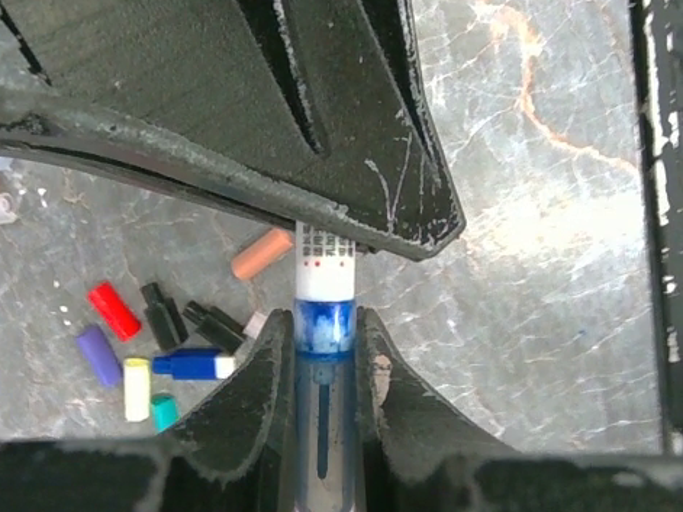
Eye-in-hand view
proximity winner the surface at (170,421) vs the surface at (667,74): The surface at (667,74)
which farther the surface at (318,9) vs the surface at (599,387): The surface at (599,387)
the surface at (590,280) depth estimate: 303 mm
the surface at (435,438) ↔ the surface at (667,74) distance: 266 mm
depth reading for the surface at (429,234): 117 mm
